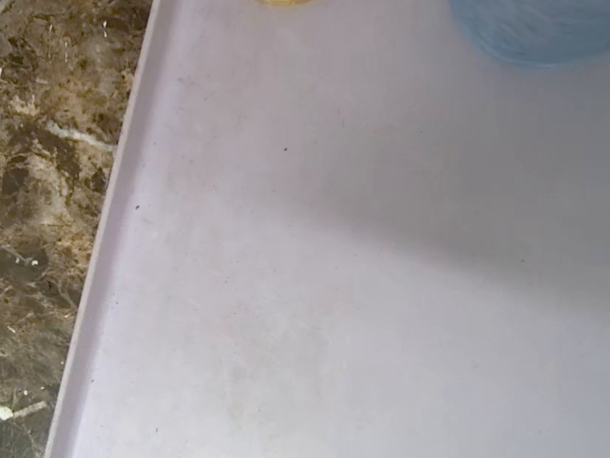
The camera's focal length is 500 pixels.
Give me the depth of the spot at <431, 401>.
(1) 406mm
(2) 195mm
(2) 195mm

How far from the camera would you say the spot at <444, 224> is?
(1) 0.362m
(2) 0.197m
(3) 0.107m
(2) 0.197m

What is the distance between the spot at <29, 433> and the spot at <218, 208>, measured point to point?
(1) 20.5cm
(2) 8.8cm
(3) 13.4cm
(3) 13.4cm

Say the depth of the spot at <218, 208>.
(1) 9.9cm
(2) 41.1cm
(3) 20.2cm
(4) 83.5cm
(3) 20.2cm

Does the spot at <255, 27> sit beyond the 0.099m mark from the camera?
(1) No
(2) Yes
(2) Yes

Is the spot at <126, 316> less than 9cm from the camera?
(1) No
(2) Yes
(1) No

